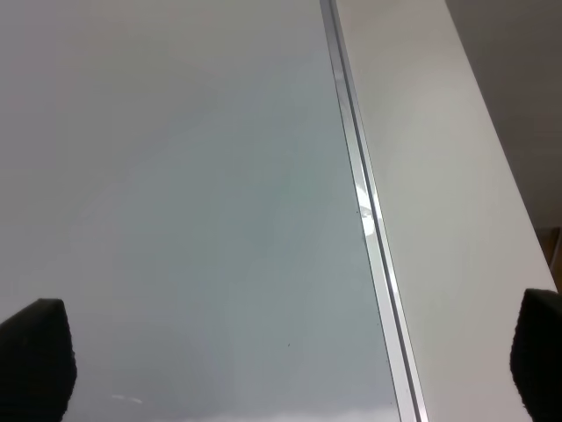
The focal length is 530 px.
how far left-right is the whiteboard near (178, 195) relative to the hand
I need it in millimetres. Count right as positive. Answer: -86
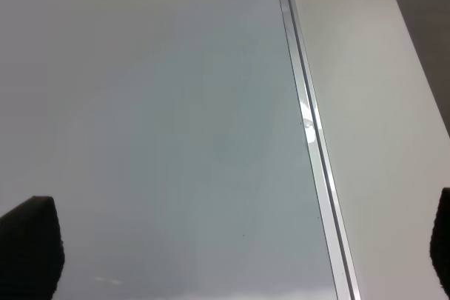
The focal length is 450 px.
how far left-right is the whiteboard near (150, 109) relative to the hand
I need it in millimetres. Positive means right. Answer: -86
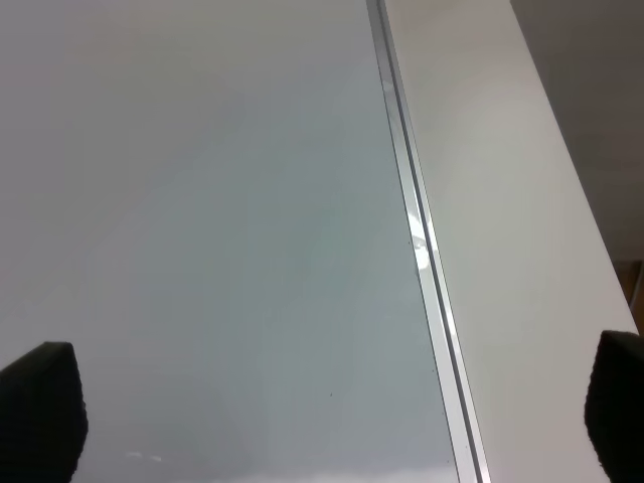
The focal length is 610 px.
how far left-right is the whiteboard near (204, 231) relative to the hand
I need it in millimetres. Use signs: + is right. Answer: -85
